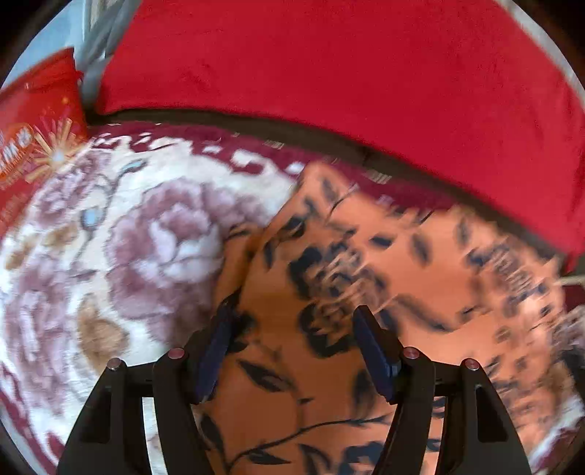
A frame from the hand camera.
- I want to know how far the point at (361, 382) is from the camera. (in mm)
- 111 millimetres
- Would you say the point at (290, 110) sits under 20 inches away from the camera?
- Yes
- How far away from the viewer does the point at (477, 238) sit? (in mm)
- 150 millimetres
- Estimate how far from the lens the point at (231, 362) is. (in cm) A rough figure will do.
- 10 centimetres
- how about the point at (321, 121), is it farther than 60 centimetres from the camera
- No
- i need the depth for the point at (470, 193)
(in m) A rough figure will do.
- 0.26 metres
